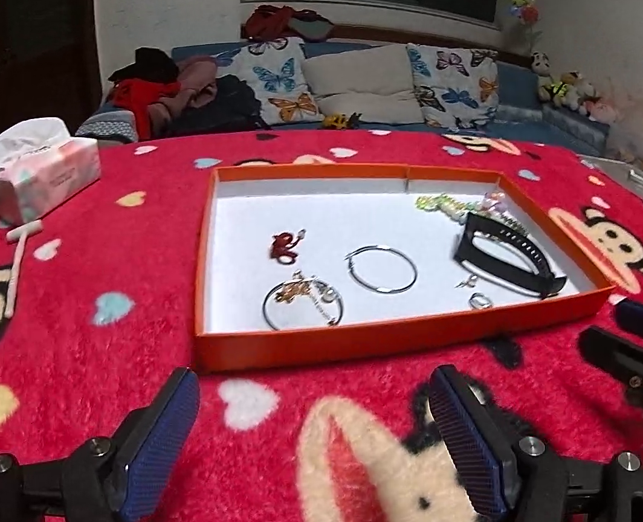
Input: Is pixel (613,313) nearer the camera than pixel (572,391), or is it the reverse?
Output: Pixel (572,391).
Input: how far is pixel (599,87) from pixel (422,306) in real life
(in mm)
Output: 2435 millimeters.
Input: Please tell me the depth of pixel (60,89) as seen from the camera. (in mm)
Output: 1600 millimeters.
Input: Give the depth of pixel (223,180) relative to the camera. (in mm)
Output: 317 millimeters.
